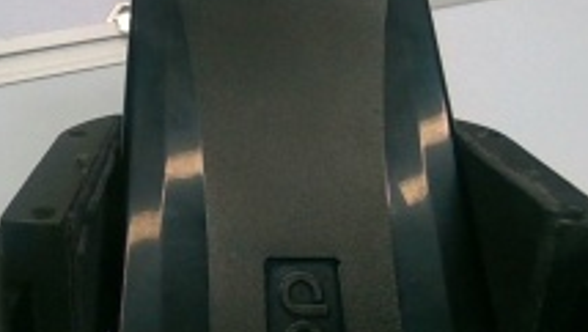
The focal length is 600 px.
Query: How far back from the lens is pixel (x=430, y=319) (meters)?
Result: 0.079 meters
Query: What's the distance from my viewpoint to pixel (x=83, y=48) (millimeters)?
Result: 181 millimeters
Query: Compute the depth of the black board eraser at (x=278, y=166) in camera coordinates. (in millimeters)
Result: 85 millimeters
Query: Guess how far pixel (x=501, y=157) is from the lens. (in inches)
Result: 3.4 inches
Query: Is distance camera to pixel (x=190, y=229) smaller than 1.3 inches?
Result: No
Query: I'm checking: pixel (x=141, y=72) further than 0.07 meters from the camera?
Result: Yes
